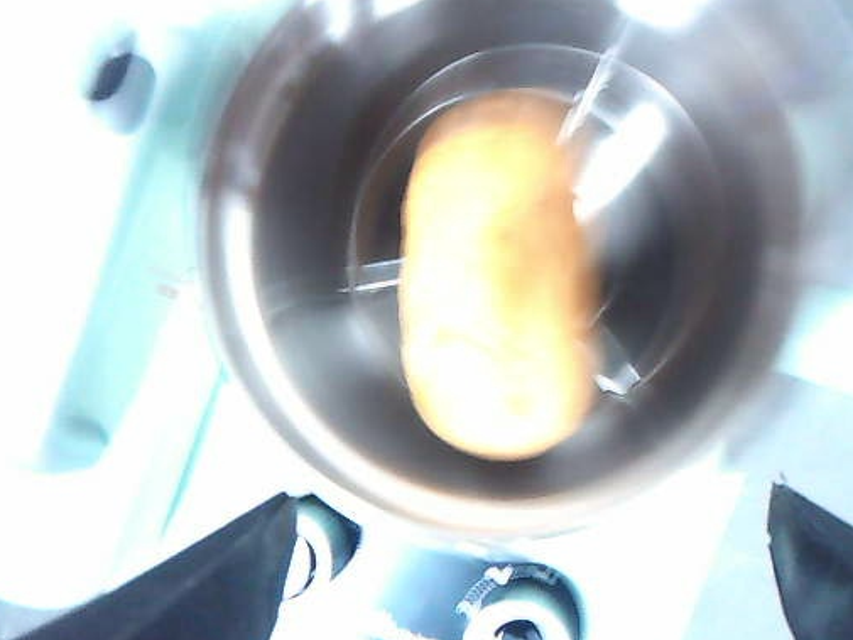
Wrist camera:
How close are the fingertips to the potato @ x=494, y=294, distance-wise in meters?
0.075m
